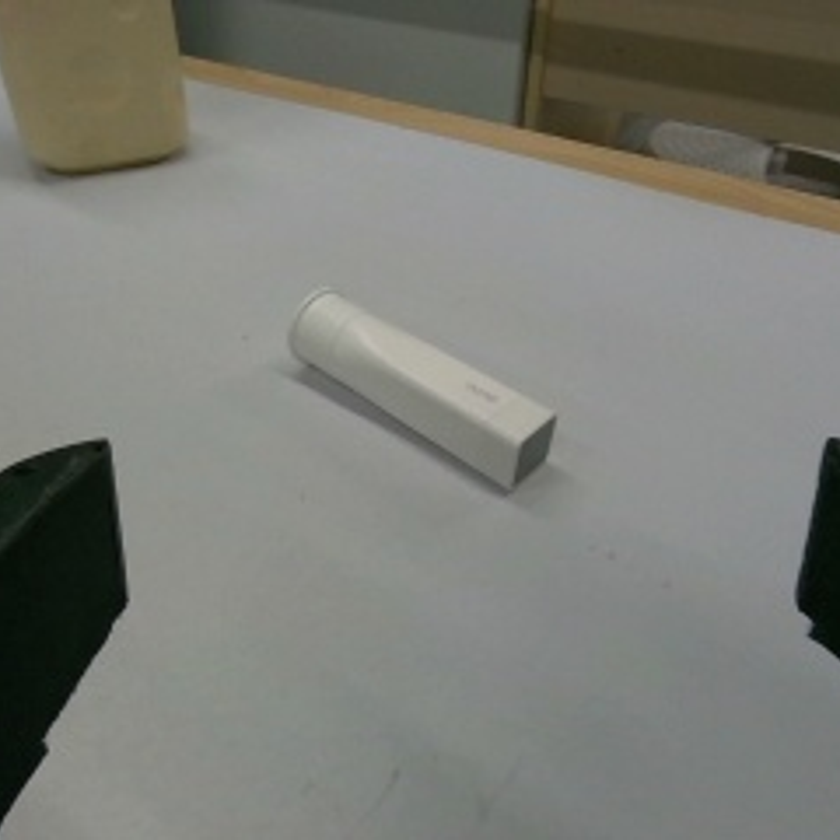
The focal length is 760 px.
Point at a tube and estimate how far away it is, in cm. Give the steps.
Position in the image: (418, 383)
Edges: (401, 420), (440, 350)
Apparent span = √((440 - 401)² + (420 - 350)²) = 80 px
True span ≈ 2.4 cm
Depth = focal length · true span / apparent span = 760 · 2.4 / 80 = 22.8 cm
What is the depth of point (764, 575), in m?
0.19
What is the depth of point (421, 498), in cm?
21.1
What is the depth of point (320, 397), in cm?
24.6
